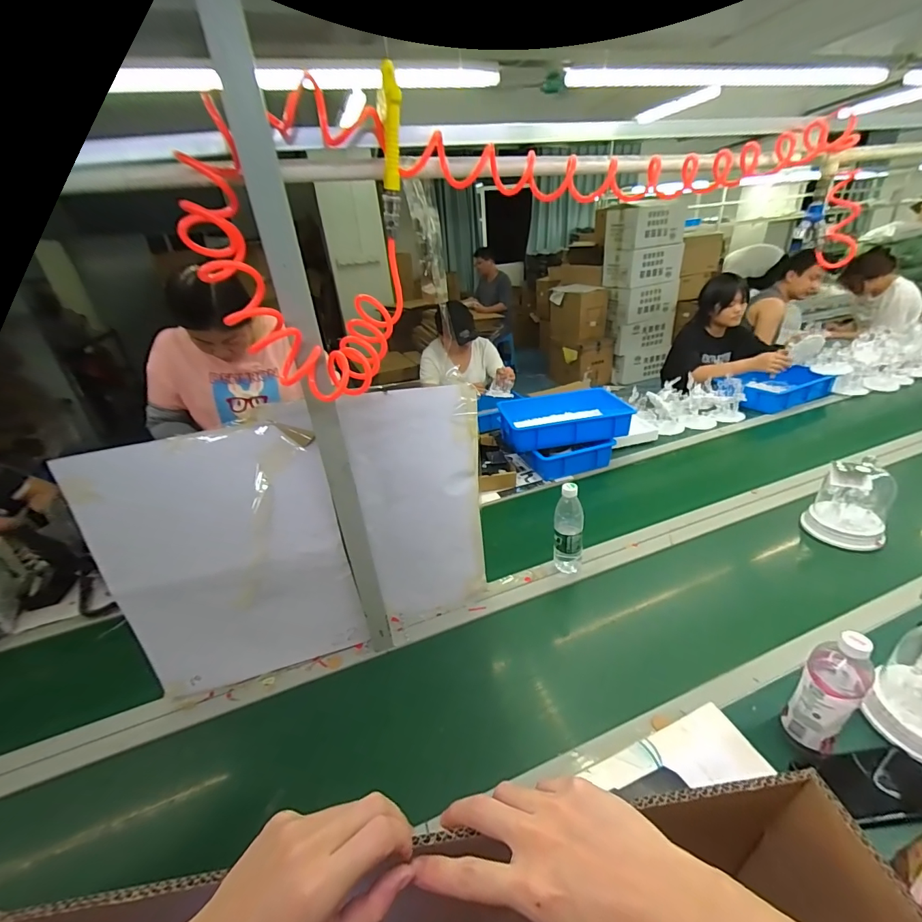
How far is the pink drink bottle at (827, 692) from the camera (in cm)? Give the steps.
Endpoints: (862, 633), (799, 745)
Real size ≈ 18.2 cm
Size in pixels = √((862 − 799)² + (745 − 633)²) = 129 px
Focal length ≈ 410 px
Depth = focal length × real size ÷ size in pixels = 410 × 18.2 ÷ 129 = 57.8 cm
